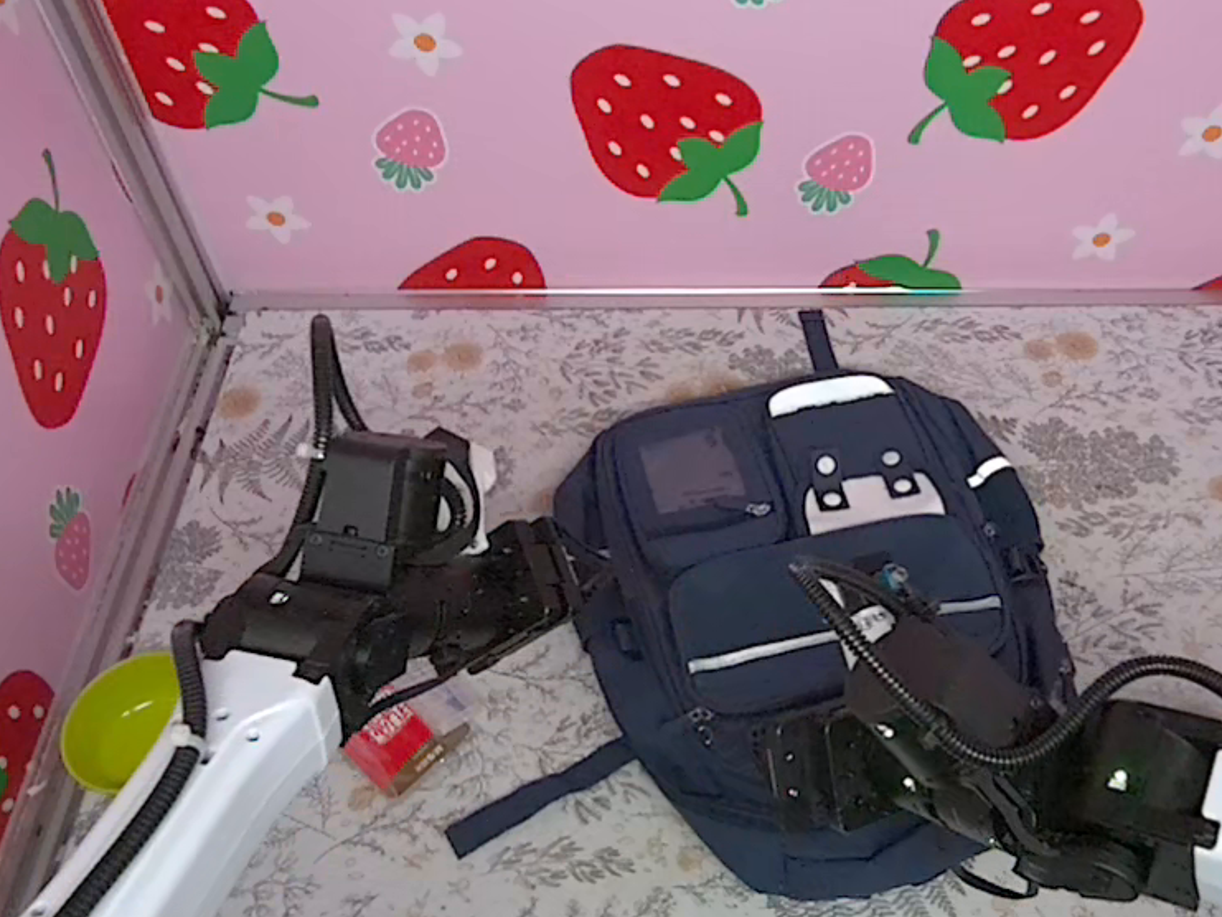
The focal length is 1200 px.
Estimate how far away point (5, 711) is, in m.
0.935
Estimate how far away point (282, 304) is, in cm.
124.5
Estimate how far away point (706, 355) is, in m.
1.206
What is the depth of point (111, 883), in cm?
45.3
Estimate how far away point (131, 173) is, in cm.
111.6
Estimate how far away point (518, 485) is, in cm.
109.8
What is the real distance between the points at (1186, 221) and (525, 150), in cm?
65.9
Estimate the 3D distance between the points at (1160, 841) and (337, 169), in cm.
95.2
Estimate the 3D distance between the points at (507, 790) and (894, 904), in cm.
29.8
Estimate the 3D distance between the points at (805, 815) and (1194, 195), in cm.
79.0
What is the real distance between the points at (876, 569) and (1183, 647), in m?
0.442
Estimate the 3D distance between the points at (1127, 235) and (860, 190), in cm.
28.6
